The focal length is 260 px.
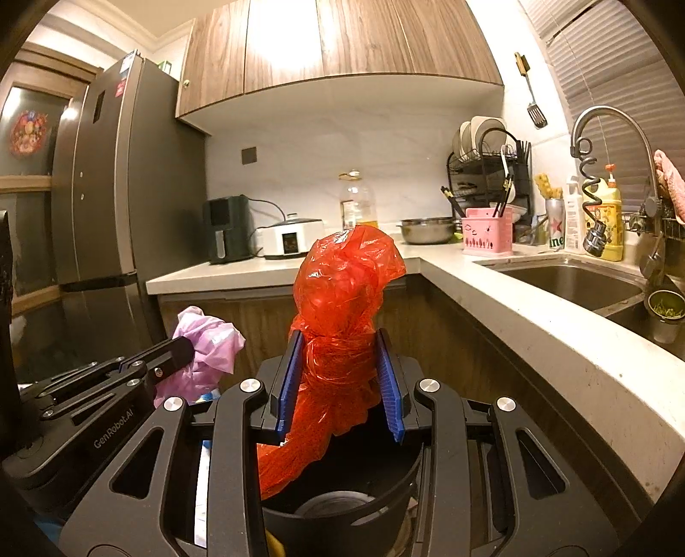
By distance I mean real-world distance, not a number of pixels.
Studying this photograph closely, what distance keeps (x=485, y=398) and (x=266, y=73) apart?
1.281 meters

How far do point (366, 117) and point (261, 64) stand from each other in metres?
0.606

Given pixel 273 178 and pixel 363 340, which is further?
pixel 273 178

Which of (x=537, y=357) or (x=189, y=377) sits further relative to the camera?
(x=537, y=357)

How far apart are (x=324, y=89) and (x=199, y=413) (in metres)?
1.215

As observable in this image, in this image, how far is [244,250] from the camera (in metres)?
1.123

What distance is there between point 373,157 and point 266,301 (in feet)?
2.922

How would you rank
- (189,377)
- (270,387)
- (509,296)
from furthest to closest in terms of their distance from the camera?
(509,296)
(189,377)
(270,387)

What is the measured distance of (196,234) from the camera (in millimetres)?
1175

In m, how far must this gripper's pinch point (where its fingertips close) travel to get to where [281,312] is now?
0.699

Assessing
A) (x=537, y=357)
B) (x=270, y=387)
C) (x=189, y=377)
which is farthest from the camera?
(x=537, y=357)

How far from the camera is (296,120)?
120.1 cm

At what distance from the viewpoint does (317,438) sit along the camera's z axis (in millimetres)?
109

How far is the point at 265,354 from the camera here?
0.828m

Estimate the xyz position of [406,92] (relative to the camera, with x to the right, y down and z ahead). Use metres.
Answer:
(0.316, -0.854, 0.994)

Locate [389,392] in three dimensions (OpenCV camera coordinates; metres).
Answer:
(0.017, 0.041, 0.082)

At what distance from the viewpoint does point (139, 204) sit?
0.755 meters

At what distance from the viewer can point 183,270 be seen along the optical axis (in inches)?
40.08

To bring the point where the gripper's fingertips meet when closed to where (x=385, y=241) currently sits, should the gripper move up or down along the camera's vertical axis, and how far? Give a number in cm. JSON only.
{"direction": "up", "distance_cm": 4.9}

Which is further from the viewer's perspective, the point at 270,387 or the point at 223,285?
the point at 223,285

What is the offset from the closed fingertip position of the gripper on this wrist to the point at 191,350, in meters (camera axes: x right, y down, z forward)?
(-0.097, 0.014, 0.015)

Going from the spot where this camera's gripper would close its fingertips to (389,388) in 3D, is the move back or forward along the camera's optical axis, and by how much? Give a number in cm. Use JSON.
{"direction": "back", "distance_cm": 4.5}

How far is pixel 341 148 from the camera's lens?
1222 mm

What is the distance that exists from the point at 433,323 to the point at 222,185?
4.068 feet

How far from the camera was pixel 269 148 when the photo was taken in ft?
4.050

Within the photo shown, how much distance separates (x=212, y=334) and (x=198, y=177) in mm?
1349

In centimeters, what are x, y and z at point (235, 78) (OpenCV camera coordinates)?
(-45.3, -84.9, 83.5)
